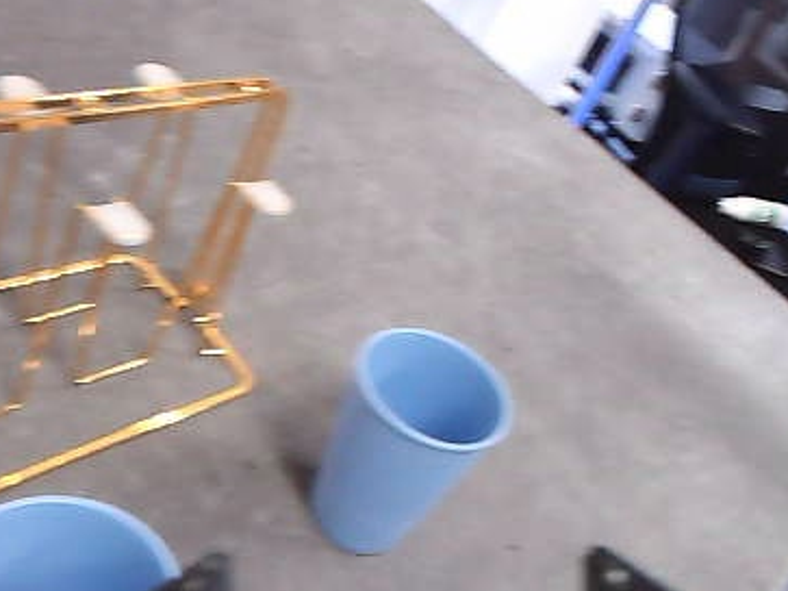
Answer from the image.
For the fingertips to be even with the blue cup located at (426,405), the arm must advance 0.377 m.
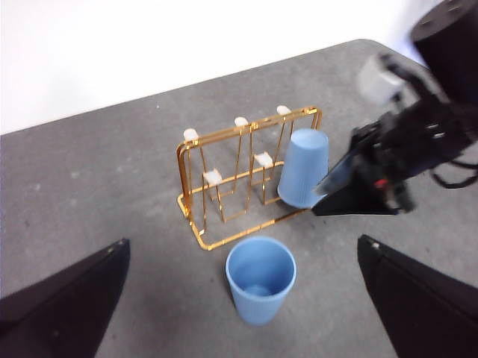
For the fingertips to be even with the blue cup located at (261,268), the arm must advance 0.276 m.
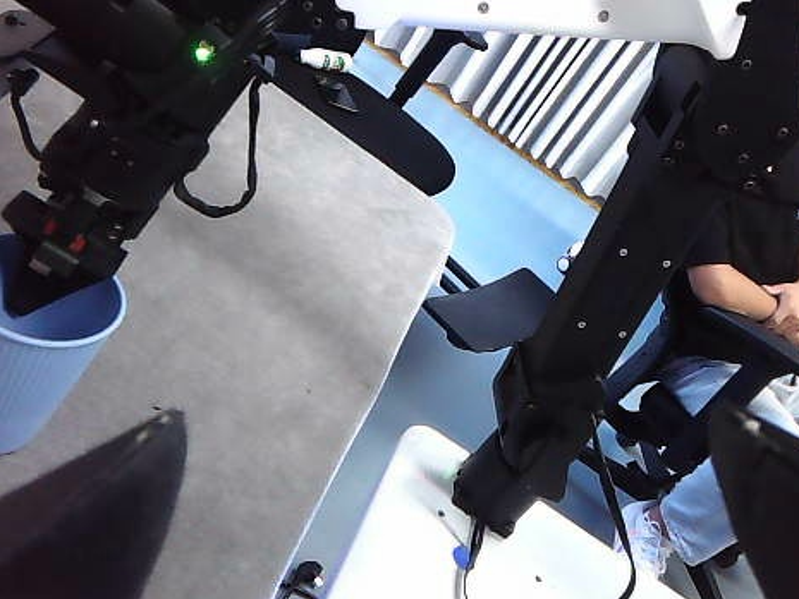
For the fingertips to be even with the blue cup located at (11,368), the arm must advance 0.233 m.
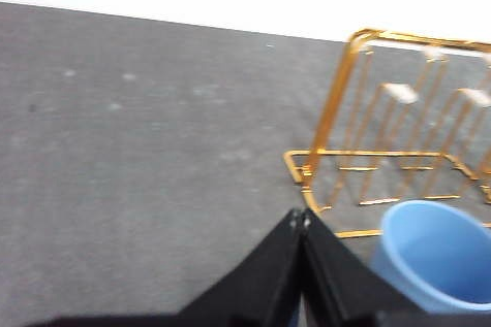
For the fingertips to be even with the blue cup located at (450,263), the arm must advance 0.156 m.
